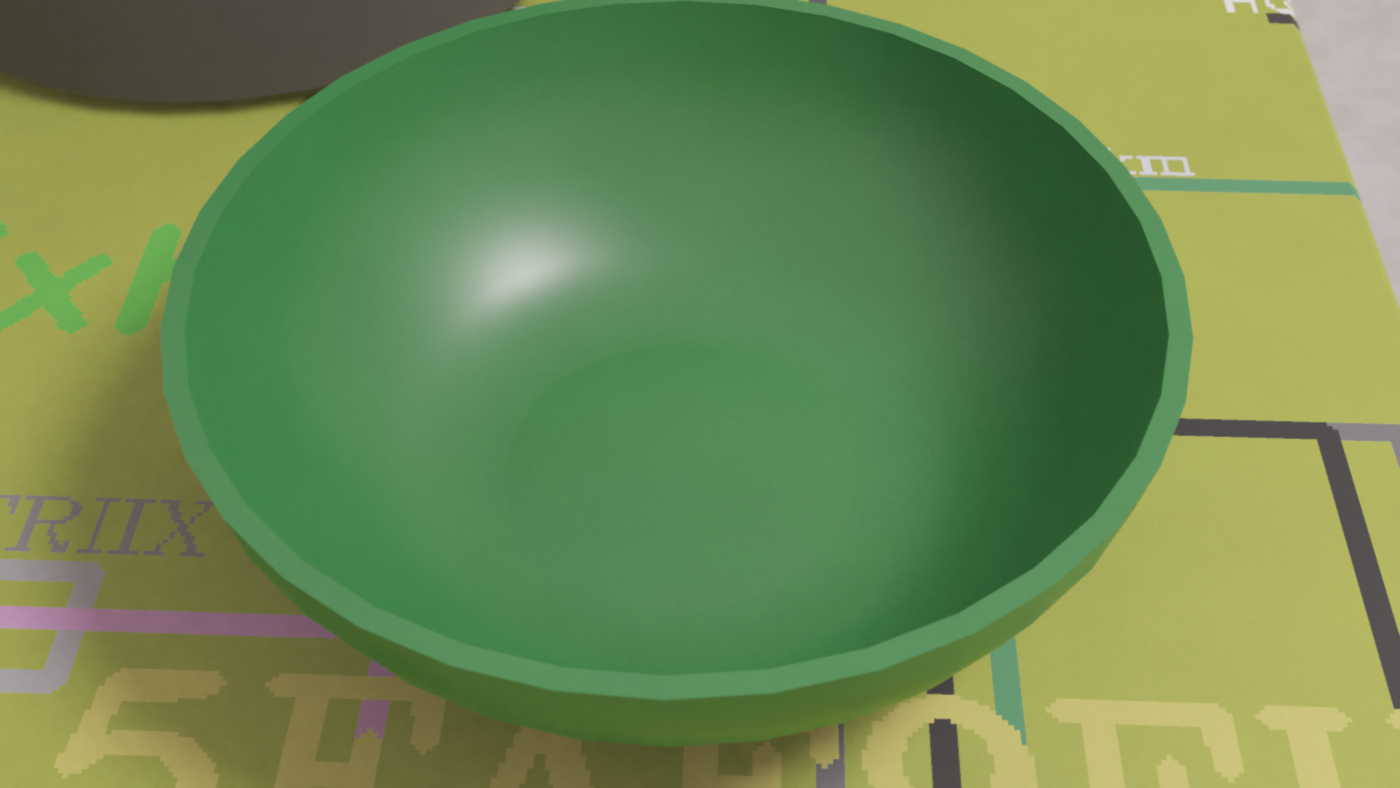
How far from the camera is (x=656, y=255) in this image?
0.275 metres

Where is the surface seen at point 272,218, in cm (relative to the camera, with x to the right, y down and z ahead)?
(-6.1, -2.5, 24.2)

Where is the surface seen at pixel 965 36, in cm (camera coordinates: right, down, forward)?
(5.2, -7.0, 33.3)

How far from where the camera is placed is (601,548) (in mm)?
239

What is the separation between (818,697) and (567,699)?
0.087 ft

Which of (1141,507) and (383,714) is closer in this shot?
(383,714)

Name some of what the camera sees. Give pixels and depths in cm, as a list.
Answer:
- bowl [676,363]: 26.5 cm

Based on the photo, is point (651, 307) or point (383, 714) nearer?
point (383, 714)

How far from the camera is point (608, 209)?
0.902 feet

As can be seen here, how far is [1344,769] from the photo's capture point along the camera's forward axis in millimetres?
219

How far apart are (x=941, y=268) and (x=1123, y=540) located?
5.0 centimetres

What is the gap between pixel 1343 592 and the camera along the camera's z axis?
239mm

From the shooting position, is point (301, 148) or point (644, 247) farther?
point (644, 247)

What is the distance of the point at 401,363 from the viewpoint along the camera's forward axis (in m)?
0.256

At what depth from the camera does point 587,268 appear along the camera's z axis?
27.3cm

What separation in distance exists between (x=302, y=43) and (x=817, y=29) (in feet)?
0.327

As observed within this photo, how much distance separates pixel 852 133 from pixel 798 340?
0.034 m

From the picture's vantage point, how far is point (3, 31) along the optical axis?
309 millimetres
